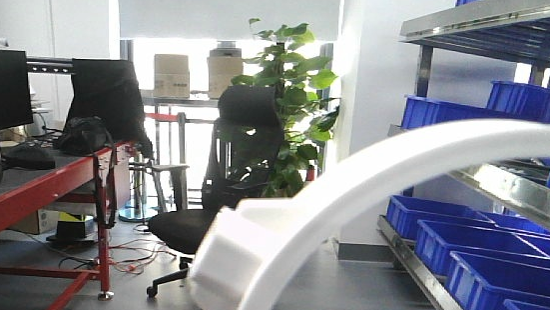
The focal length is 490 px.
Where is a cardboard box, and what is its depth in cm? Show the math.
Location: (170, 76)
Opposite edges: (155, 76), (189, 76)
Size in pixels = 189 - 155 = 34 px
Physical size ≈ 23.3 cm
Depth = focal length * physical size / size in pixels = 490 * 23.3 / 34 = 335.8 cm
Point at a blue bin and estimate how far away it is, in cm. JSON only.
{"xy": [480, 281], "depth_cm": 167.8}
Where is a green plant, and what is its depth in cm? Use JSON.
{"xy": [298, 77], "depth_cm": 324.6}
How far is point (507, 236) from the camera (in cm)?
226.8
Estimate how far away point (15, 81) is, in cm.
206.5
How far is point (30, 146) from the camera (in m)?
2.077
